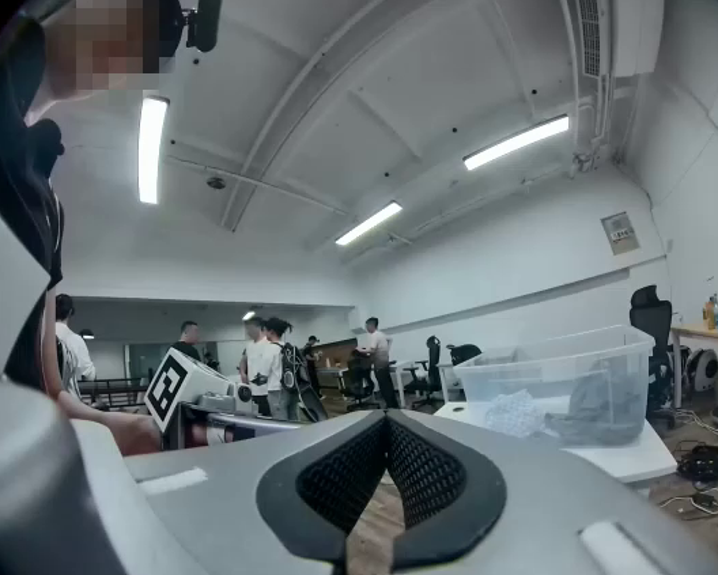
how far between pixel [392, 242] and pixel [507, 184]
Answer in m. ~2.271 meters
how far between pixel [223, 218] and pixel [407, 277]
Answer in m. ~3.480 meters
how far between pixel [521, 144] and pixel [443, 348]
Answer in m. ~3.297 meters
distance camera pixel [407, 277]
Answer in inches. ~162.0 inches
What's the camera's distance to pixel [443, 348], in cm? ~346.6 centimeters
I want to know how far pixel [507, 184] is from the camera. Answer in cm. ~240.2 centimeters
